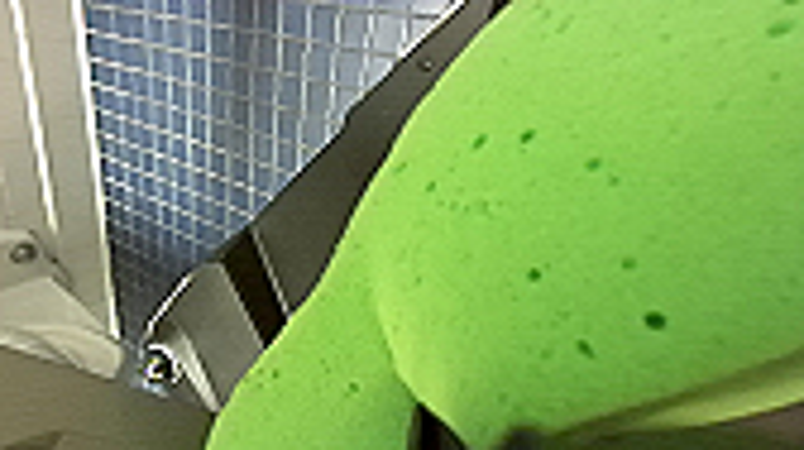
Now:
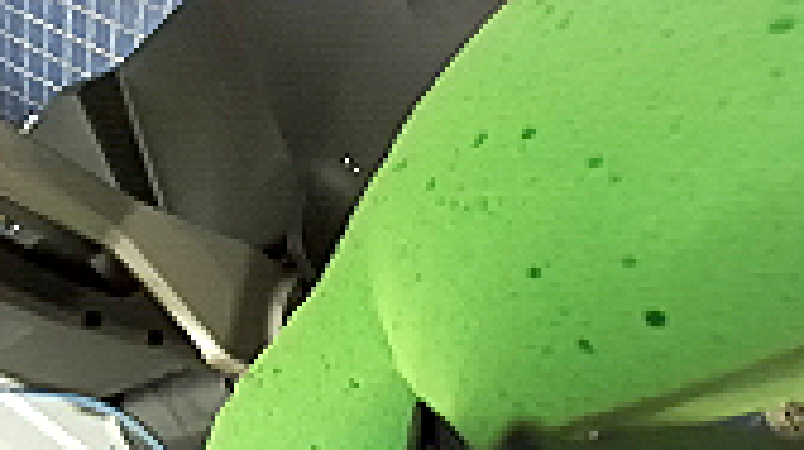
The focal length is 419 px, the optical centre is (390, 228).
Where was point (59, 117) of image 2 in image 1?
[207, 283]
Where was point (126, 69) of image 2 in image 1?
[259, 227]
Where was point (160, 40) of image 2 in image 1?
[289, 202]
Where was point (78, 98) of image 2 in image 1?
[223, 266]
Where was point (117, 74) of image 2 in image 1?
[251, 232]
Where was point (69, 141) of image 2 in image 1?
[217, 304]
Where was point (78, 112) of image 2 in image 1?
[224, 279]
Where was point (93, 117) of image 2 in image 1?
[236, 282]
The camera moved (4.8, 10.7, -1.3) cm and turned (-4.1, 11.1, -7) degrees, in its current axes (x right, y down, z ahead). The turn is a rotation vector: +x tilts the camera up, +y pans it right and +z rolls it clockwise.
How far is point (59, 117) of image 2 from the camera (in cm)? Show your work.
Same point in image 1: (207, 283)
Lens distortion: small
Without the rotation = (207, 283) rotated by (4.1, -11.1, 7) degrees = (97, 227)
Parallax in y = 227 − 117 = 110 px
Pixels from centre = 227 − 228 = -1 px
Depth = (focal length × move down − pixels from centre × move ahead) ÷ parallax = (419 × 10.7 − (-1) × (-1.3)) ÷ 110 = (4483.3 − 1.3) ÷ 110 = 4482 ÷ 110 = 40.7 cm
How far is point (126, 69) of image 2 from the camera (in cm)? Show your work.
Same point in image 1: (259, 227)
Lens distortion: small
Without the rotation = (259, 227) rotated by (4.1, -11.1, 7) degrees = (165, 173)
Parallax in y = 173 − 69 = 104 px
Pixels from centre = 173 − 228 = -55 px
Depth = (focal length × move down − pixels from centre × move ahead) ÷ parallax = (419 × 10.7 − (-55) × (-1.3)) ÷ 104 = (4483.3 − 71.5) ÷ 104 = 4411.8 ÷ 104 = 42.4 cm
